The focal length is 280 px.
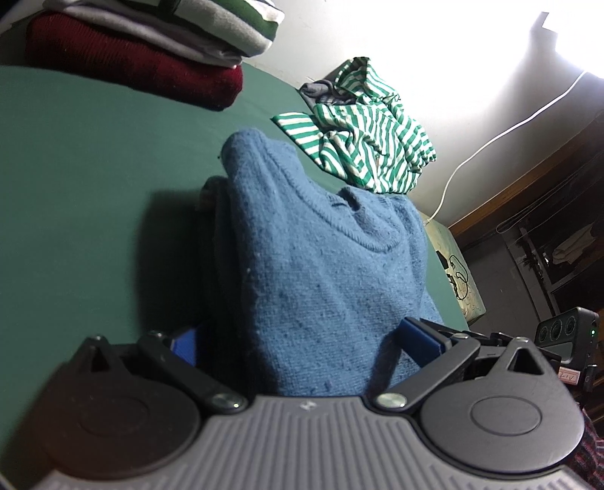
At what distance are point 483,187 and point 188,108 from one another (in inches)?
50.34

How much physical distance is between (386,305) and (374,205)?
102 mm

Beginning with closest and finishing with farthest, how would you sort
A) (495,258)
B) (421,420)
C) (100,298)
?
(421,420) < (100,298) < (495,258)

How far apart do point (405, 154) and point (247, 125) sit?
345 mm

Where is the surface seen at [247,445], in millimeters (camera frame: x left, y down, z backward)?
(13, 39, -45)

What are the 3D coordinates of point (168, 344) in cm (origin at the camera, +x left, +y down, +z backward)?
(5.1, 3.4, -8.7)

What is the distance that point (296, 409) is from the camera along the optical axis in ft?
0.189

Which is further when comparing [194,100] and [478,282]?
[478,282]

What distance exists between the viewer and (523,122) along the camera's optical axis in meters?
0.728

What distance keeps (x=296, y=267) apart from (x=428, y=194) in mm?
1041

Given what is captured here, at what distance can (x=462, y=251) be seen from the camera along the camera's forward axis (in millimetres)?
1654

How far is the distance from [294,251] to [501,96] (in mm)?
896

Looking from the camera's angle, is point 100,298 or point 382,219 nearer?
point 100,298

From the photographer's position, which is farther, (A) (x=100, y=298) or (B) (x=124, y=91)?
(B) (x=124, y=91)

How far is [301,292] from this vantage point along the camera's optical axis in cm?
12.8

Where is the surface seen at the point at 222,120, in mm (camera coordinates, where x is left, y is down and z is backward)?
(95, -139, -270)

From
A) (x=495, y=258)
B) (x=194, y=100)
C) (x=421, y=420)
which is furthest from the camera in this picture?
(x=495, y=258)

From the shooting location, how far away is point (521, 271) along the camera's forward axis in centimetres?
205.9

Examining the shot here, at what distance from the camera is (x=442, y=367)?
0.074 m

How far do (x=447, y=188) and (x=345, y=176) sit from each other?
2.768 ft

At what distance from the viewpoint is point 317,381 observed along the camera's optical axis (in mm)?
109

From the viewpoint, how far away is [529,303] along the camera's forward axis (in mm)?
1959

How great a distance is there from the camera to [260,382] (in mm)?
109
